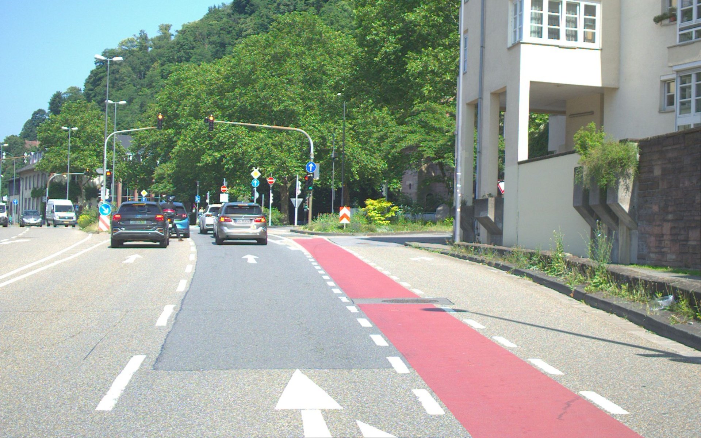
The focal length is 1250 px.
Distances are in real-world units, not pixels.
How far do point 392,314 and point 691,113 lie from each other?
22303 mm

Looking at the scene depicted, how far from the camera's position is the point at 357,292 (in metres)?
21.1

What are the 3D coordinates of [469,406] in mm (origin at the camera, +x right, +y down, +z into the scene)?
(905, 1422, 9326)

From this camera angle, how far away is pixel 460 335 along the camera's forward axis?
46.4ft

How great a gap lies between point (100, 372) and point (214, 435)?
10.3 ft

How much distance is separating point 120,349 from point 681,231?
17801mm

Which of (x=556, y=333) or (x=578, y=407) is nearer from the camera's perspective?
(x=578, y=407)

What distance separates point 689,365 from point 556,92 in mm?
32088

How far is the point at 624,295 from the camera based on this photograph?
18820mm

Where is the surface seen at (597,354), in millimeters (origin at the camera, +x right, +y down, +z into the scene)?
(2491, 1388, 12500)

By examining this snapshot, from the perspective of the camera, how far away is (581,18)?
133 ft

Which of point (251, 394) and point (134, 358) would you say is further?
point (134, 358)

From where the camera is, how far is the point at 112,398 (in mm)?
9335

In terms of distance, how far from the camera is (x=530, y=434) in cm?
812

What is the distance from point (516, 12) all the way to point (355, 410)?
1338 inches

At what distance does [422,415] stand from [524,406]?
0.83 m

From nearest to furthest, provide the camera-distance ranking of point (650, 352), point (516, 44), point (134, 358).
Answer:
point (134, 358) → point (650, 352) → point (516, 44)

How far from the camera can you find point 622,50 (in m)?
40.6

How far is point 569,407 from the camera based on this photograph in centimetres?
918

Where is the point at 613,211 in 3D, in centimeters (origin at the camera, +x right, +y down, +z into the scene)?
(649, -7, 3065)

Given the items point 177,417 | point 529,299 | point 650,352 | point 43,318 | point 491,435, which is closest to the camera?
point 491,435

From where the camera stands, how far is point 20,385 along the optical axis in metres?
10.0

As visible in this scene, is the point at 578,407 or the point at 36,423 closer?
the point at 36,423
